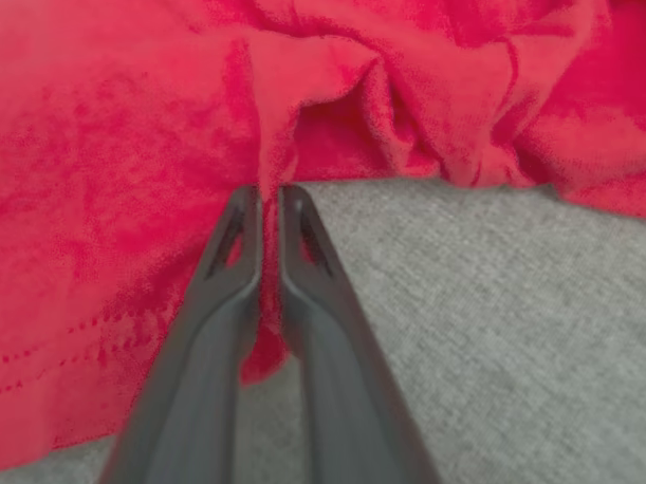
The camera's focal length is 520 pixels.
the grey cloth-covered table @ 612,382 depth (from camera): 3.5 inches
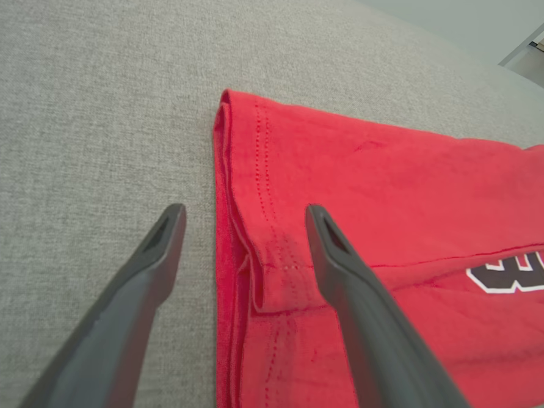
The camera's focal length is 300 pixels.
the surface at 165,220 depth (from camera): 3.6 inches
